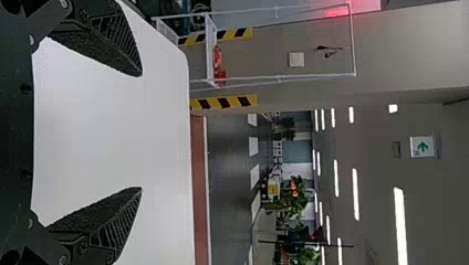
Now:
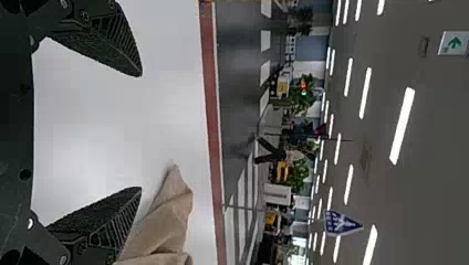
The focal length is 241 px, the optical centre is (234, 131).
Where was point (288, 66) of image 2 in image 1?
[276, 169]
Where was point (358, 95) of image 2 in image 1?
[350, 195]
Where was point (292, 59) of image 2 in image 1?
[280, 161]
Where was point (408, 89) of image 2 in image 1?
[396, 190]
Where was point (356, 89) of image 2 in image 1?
[346, 190]
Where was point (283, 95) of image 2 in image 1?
[275, 197]
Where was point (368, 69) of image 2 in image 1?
[353, 169]
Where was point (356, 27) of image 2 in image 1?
[334, 132]
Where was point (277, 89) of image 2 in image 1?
[268, 192]
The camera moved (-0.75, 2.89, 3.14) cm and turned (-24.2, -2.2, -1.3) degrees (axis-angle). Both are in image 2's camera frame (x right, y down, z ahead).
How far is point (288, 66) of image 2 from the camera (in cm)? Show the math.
Same point in image 1: (276, 169)
Lens distortion: small
Corrected for the turn = (276, 169) rotated by (24.2, 2.2, 1.3) degrees = (287, 66)
Shift in x = 287 - 288 = -1 px, too small to triangulate
Depth by eye ≈ 1425.6 cm
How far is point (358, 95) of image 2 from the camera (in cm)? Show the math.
Same point in image 1: (350, 195)
Lens distortion: small
Corrected for the turn = (350, 195) rotated by (24.2, 2.2, 1.3) degrees = (359, 94)
Shift in x = 359 - 358 = 1 px, too small to triangulate
Depth by eye ≈ 656.1 cm
